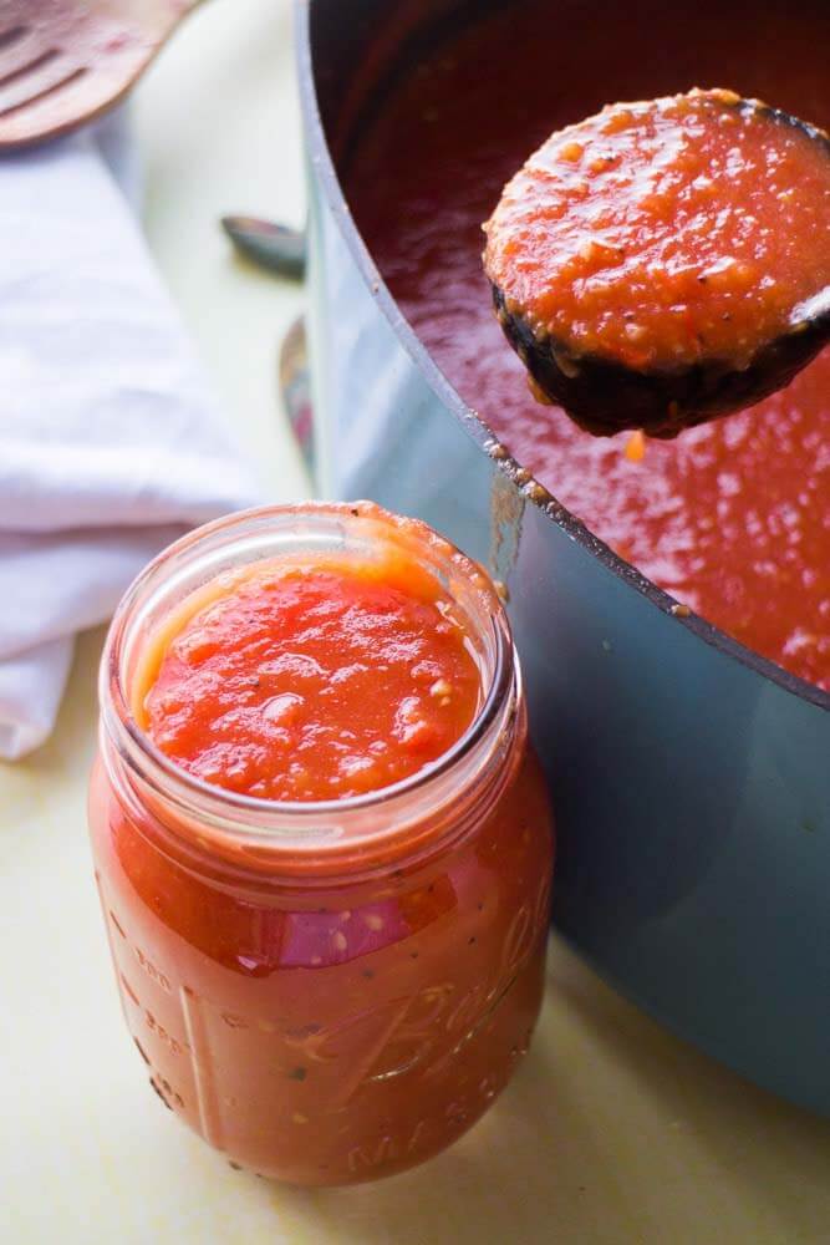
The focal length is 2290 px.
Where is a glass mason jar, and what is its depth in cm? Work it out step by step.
Location: (324, 902)
Edge pixels: (294, 508), (349, 1180)
Span in pixels = sqrt((349 - 294)^2 + (1180 - 508)^2) = 674 px
Real span: about 11.8 cm
Distance from the camera = focal length * real span / span in pixels = 2290 * 11.8 / 674 = 40.1 cm
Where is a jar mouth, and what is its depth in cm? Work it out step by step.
Location: (255, 547)
Edge pixels: (102, 700), (505, 621)
Span in pixels = sqrt((505 - 102)^2 + (700 - 621)^2) = 411 px
Real span: about 7.1 cm
Distance from the camera = focal length * real span / span in pixels = 2290 * 7.1 / 411 = 39.6 cm
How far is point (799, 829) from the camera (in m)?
0.382
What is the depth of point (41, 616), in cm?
50.8
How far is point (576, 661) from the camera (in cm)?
40.2
